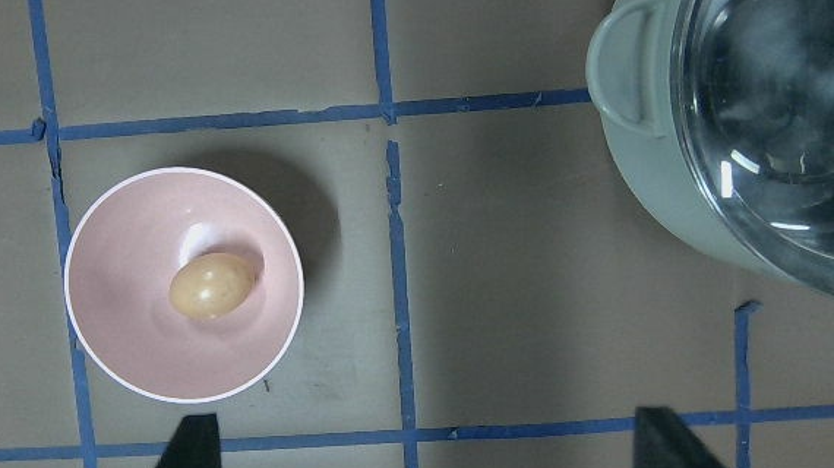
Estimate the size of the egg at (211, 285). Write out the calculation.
Real span: about 5.2 cm
Edge pixels: (183, 314), (239, 258)
Apparent span = sqrt((239 - 183)^2 + (314 - 258)^2) = 79 px
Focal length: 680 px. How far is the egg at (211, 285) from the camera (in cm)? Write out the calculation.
Depth = focal length * real span / apparent span = 680 * 5.2 / 79 = 44.8 cm
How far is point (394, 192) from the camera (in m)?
0.48
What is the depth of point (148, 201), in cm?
44.8
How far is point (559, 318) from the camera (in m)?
0.48
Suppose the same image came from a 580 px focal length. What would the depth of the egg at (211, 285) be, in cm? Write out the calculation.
Depth = focal length * real span / apparent span = 580 * 5.2 / 79 = 38.2 cm
